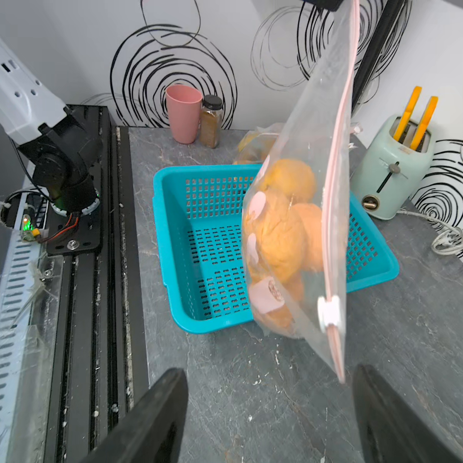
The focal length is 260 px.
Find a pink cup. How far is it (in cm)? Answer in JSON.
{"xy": [183, 97], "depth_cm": 60.7}
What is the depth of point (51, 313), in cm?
35.0
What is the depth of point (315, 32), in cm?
69.5
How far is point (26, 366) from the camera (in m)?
0.309
